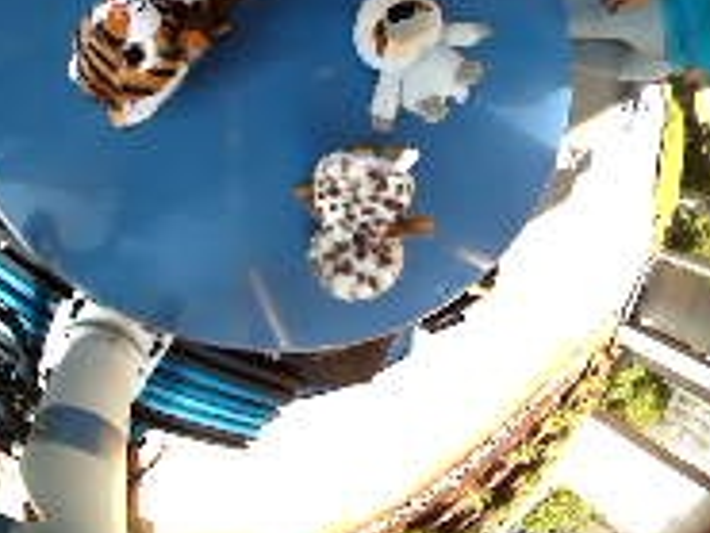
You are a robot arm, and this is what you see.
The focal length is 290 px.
Euclidean distance the surface at 78,419 to the surface at 301,40: 0.41 metres
Distance (the striped tiger toy located at 128,47, the surface at 362,258): 0.25 metres
sensor-to-surface at 443,389 distance: 2.50 metres
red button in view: no
